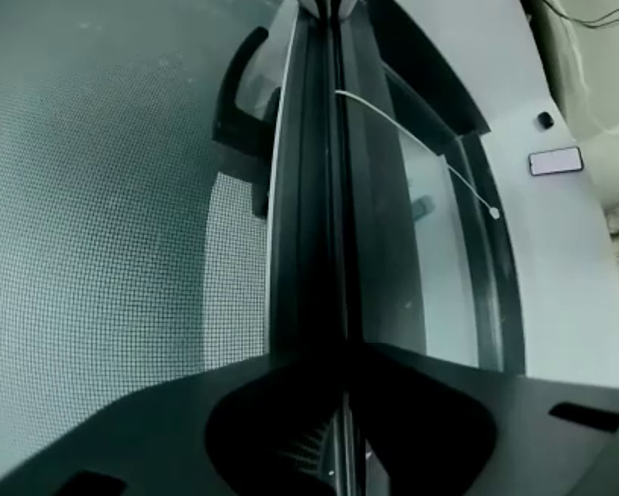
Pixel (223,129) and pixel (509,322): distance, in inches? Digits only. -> 29.9
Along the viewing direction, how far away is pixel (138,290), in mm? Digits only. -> 130
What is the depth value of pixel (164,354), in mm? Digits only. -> 131
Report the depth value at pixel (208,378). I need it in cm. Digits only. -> 7.2
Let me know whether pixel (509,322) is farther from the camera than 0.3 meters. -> yes
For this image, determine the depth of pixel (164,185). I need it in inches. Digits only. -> 5.8
